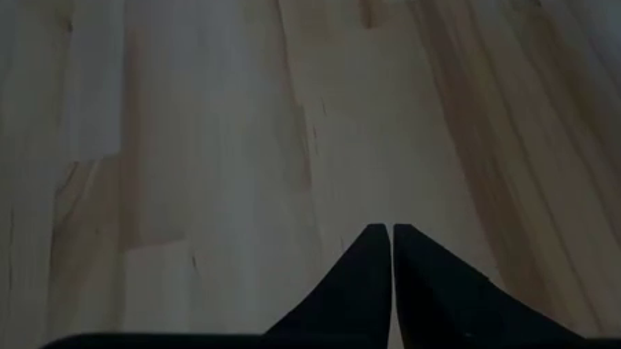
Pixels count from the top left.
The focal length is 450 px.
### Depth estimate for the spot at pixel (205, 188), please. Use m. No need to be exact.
Roughly 0.33 m.

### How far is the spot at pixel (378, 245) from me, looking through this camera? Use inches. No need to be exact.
Roughly 4 in.

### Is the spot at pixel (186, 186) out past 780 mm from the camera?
No.

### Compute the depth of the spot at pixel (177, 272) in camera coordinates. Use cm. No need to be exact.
Roughly 31 cm.

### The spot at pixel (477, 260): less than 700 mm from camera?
Yes.

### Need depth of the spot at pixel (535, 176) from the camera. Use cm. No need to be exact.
Roughly 32 cm.

